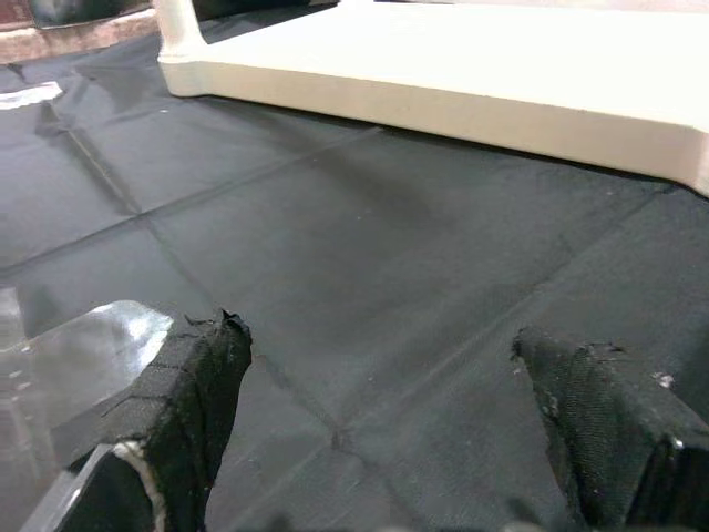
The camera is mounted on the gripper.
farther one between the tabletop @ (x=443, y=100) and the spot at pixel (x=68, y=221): The tabletop @ (x=443, y=100).
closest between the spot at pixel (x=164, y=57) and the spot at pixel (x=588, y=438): The spot at pixel (x=588, y=438).
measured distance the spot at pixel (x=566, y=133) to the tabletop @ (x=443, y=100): 0.09 m.
